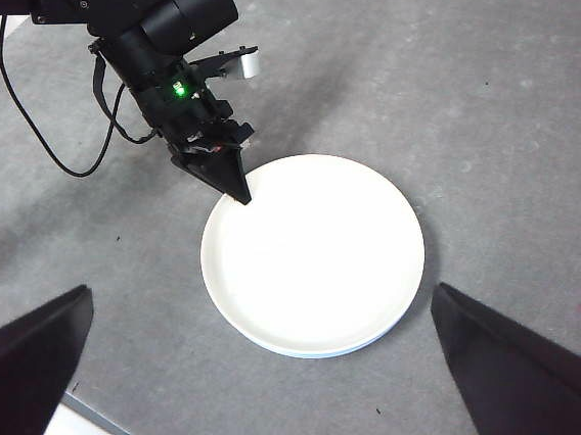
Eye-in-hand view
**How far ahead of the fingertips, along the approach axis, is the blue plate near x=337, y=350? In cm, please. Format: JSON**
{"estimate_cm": 20.5}

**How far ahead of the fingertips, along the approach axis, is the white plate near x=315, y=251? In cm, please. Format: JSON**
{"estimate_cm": 29.8}

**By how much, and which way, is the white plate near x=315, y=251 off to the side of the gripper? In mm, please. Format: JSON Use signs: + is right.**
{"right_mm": 53}

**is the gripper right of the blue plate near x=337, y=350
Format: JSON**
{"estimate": false}

